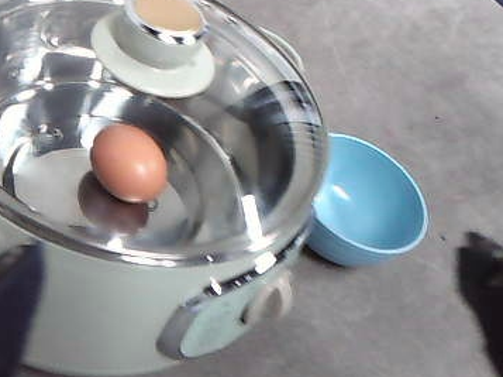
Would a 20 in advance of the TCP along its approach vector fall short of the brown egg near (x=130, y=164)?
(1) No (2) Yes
1
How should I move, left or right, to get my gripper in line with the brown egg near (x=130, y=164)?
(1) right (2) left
2
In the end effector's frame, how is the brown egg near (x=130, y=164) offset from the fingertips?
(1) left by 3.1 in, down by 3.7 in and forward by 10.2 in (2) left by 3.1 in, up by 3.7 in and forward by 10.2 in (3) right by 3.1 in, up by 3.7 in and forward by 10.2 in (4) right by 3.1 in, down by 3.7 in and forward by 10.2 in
1
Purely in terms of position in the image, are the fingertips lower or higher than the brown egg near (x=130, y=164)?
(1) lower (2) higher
1
